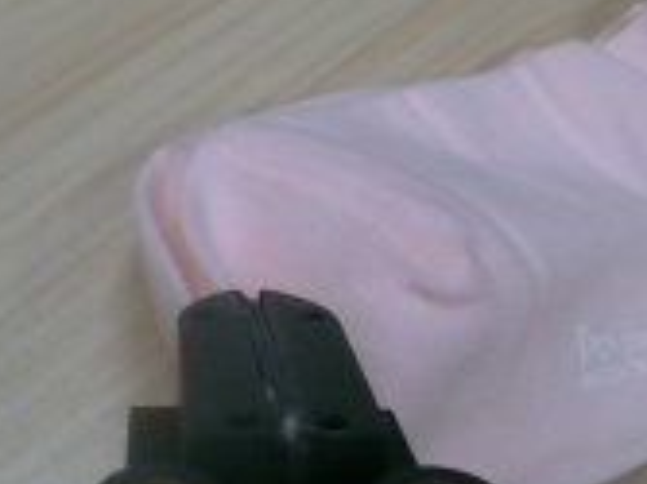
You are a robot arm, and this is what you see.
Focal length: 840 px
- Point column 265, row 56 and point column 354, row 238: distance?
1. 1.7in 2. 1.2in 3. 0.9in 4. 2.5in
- 4
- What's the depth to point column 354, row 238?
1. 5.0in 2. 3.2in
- 1
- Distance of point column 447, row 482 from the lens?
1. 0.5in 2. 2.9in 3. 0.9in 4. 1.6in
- 2
